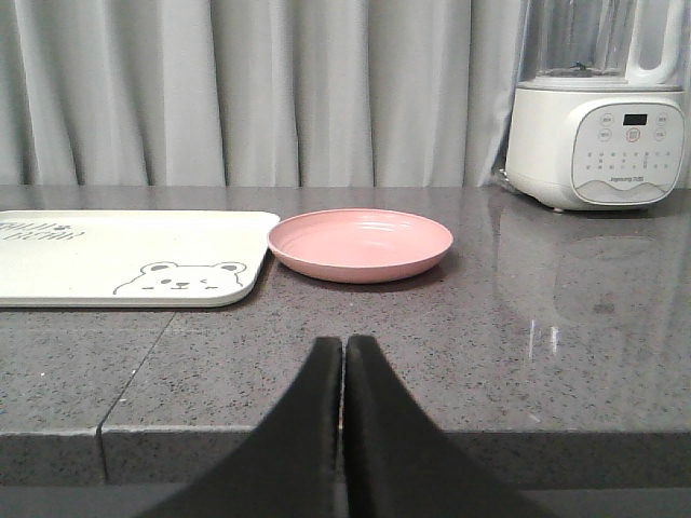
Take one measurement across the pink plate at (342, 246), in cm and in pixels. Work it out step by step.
Physical size ≈ 18.6 cm
Edge pixels: (269, 246), (449, 246)
Apparent size = 449 - 269 = 180 px
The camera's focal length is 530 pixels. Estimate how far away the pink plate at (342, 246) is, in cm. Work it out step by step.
Depth = focal length * physical size / apparent size = 530 * 18.6 / 180 = 54.8 cm
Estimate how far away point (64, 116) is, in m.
0.896
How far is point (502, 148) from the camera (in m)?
0.897
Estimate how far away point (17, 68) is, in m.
0.879
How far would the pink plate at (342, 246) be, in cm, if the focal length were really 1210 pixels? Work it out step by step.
Depth = focal length * physical size / apparent size = 1210 * 18.6 / 180 = 125.0 cm
